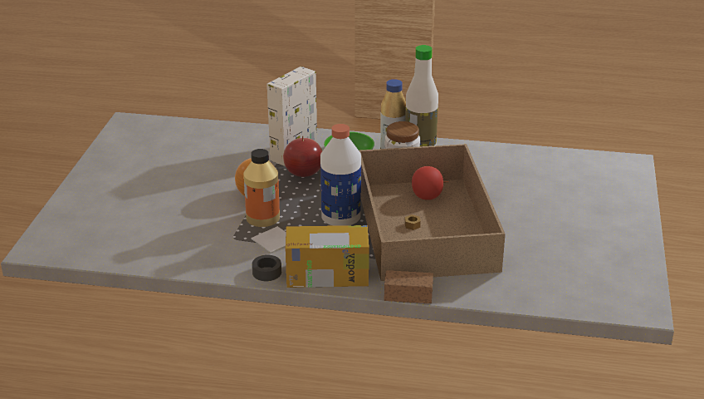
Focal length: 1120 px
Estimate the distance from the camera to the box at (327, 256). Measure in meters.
1.77 m
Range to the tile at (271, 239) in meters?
1.91 m
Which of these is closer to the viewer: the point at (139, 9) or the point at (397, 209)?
the point at (397, 209)
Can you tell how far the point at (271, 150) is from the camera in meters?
2.13 m
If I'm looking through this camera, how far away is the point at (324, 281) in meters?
1.80 m
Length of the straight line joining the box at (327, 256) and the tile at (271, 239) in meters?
0.17 m
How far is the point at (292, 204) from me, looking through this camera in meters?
2.01 m
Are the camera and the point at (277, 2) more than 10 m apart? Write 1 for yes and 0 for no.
0
